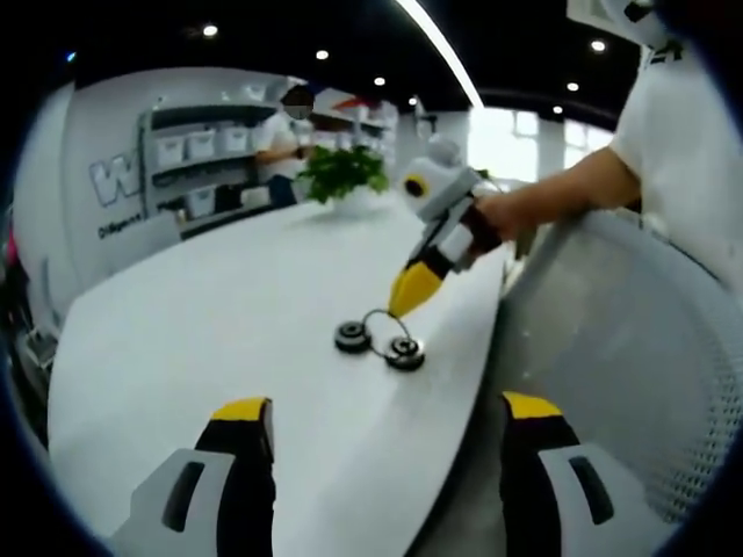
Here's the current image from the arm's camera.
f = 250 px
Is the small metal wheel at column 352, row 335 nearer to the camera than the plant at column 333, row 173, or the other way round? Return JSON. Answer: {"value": "small metal wheel"}
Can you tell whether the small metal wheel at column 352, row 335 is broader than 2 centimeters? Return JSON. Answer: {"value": true}
